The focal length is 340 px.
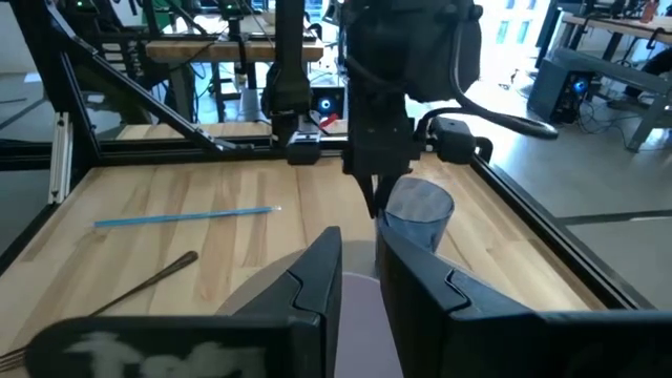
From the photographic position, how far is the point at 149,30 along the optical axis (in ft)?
5.111

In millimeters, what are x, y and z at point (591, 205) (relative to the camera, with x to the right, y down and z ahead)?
(1562, 120, 2047)

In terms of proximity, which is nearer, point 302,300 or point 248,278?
point 302,300

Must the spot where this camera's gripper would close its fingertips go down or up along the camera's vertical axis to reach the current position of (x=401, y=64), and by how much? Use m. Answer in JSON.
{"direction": "up", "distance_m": 0.109}

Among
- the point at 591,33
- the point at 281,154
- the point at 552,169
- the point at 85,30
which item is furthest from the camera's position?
the point at 591,33

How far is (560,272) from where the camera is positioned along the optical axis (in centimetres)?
45.4

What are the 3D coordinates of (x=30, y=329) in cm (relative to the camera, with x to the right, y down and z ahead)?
(-31.9, 15.1, 35.5)

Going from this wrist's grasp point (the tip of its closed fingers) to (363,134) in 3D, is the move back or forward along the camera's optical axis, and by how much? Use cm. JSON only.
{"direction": "forward", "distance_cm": 21.0}

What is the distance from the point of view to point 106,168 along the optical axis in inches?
24.59

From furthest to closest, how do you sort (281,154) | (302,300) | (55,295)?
(281,154) → (55,295) → (302,300)

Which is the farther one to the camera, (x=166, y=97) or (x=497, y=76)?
(x=497, y=76)

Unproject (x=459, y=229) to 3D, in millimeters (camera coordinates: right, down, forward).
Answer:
(191, 67, 520)

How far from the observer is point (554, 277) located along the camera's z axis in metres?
0.446

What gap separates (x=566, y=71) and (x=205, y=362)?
11.872 ft

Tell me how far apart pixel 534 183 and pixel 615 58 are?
197.7 cm

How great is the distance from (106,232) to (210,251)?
160mm

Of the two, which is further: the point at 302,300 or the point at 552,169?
the point at 552,169

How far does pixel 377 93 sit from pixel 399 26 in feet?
0.218

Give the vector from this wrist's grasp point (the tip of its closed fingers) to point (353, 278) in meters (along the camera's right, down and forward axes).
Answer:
(0.008, 0.075, 0.234)

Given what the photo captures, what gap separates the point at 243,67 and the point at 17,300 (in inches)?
53.02

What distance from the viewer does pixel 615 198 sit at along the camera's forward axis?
211.1cm

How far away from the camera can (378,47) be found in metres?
0.265

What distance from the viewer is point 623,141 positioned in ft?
9.278

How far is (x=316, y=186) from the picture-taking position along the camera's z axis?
0.607 metres

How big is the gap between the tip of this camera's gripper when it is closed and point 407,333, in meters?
0.034

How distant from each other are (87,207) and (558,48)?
383.7 centimetres

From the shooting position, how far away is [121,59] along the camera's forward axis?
1551mm
